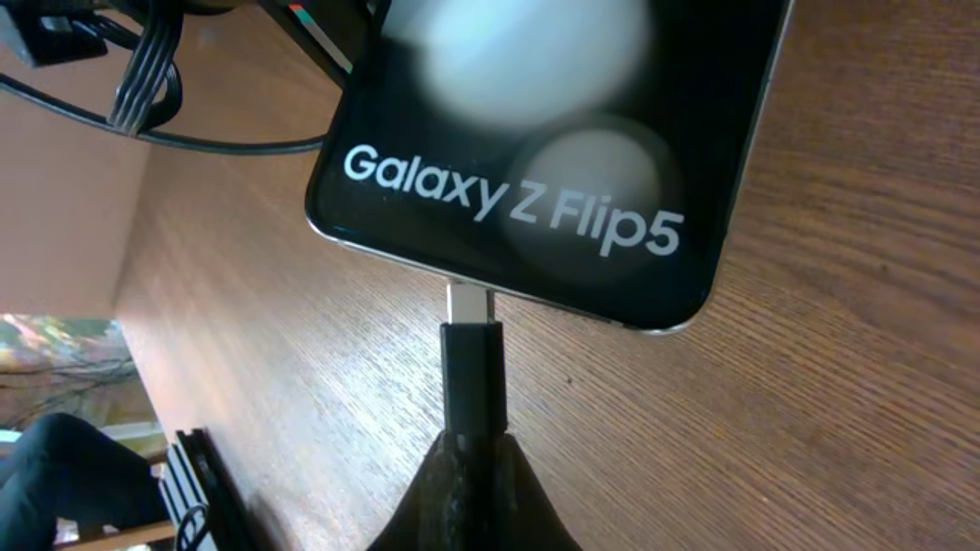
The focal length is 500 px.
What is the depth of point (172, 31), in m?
0.127
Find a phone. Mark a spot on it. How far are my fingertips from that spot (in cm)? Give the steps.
Where the fingertips would meet: at (484, 456), depth ≈ 9.5 cm
Phone: at (538, 138), depth ≈ 8.3 cm
Ahead = object depth - fingertip depth = 8.3 - 9.5 = -1.2 cm
Right of the fingertips ≈ 0.9 cm
Down from the fingertips ≈ -5.7 cm
Total distance = √(ahead² + right² + down²) = √((-1.2)² + 0.9² + (-5.7)²) = 5.9 cm
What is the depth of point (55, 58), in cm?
16.3
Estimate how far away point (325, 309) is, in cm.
33.1
